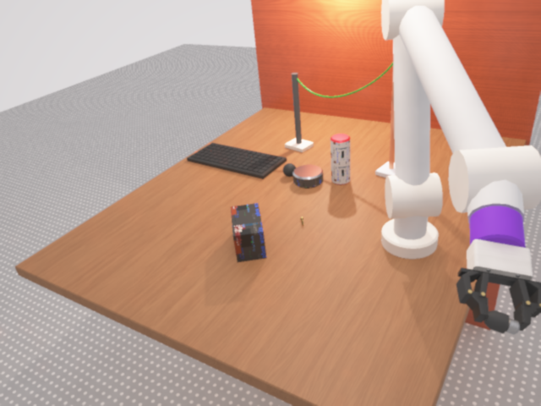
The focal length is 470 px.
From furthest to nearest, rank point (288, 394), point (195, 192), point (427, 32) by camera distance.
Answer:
point (195, 192), point (427, 32), point (288, 394)

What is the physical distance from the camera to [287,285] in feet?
3.160

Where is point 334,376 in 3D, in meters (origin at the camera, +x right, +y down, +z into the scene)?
(0.104, 0.283, 0.763)

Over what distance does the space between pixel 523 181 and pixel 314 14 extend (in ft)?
3.798

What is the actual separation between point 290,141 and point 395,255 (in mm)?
655

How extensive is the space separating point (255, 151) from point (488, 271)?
1.004 m

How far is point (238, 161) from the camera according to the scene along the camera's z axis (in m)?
1.444

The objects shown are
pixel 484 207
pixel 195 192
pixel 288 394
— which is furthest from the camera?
pixel 195 192

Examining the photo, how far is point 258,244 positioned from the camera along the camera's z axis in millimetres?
1025

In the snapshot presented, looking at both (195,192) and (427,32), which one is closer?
(427,32)

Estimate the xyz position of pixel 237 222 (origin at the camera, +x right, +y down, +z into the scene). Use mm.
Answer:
(-73, 43, 1050)

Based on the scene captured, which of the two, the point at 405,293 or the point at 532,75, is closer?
the point at 405,293

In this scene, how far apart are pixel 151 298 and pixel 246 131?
0.871 meters

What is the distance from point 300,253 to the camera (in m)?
1.051

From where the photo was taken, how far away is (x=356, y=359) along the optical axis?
78.8 centimetres

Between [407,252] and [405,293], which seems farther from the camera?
[407,252]

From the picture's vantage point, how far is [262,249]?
1032 millimetres

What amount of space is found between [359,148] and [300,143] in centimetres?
19.0

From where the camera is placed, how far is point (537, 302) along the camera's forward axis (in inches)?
21.69

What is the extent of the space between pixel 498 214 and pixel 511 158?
0.090 meters

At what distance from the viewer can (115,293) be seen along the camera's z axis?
39.06 inches

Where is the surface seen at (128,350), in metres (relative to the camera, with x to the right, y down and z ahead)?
(-0.581, 0.606, 1.925)

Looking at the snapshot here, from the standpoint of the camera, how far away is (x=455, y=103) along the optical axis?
72.1 centimetres
